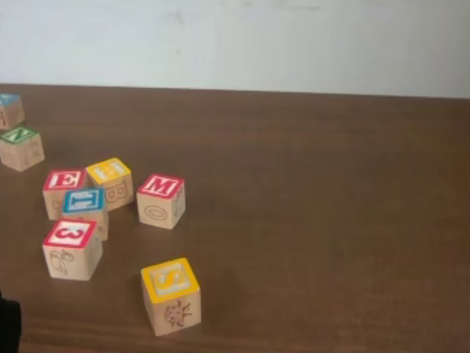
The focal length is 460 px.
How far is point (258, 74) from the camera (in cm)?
61.7
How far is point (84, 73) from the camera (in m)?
0.63
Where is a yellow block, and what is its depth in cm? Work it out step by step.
Pixel: (170, 279)
Endpoints: (145, 287), (193, 273)
Apparent size = √((193 - 145)² + (287 - 273)²) = 50 px
Real size ≈ 3.0 cm
Depth = focal length · real size / apparent size = 460 · 3.0 / 50 = 27.6 cm
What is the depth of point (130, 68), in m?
0.62
